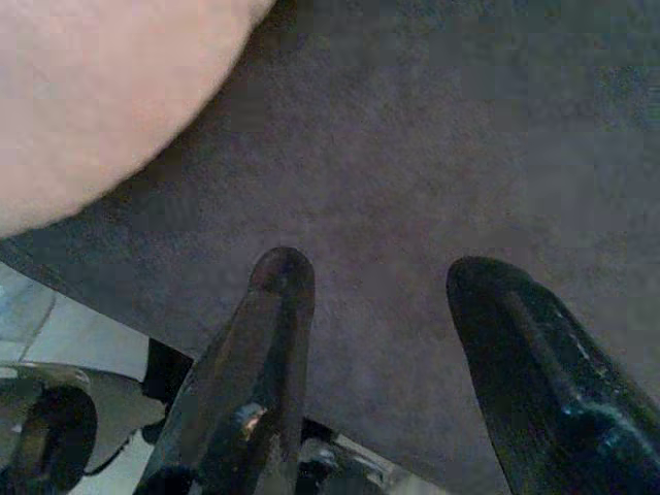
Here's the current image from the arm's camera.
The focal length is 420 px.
(1) In three-dimensional space, how far apart are the pillow at x=102, y=94 and the dark grey seat cushion at x=433, y=133? Reply in plain English.
Solution: distance from the pillow at x=102, y=94 to the dark grey seat cushion at x=433, y=133 is roughly 157 mm
(2) what depth is the pillow at x=102, y=94 at
Reply in plain English.
Solution: The pillow at x=102, y=94 is at a depth of 164 mm.
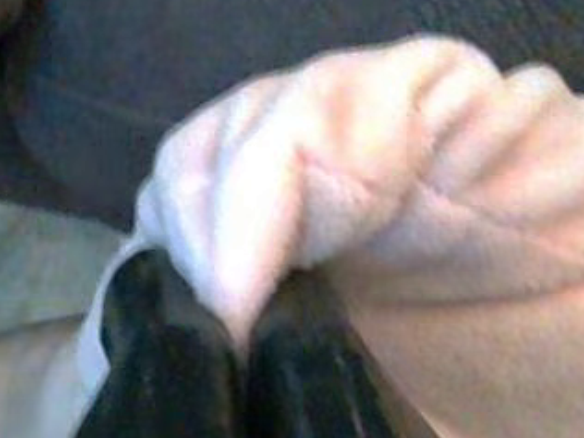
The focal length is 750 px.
(3) In three-dimensional space, how far apart are the pink fabric at x=461, y=283 and the spot at pixel x=36, y=158? Reply in plain English.
Solution: distance from the pink fabric at x=461, y=283 to the spot at pixel x=36, y=158 is roughly 221 mm
(4) what depth is the pink fabric at x=461, y=283 at
Reply in plain English.
Solution: The pink fabric at x=461, y=283 is at a depth of 103 mm.
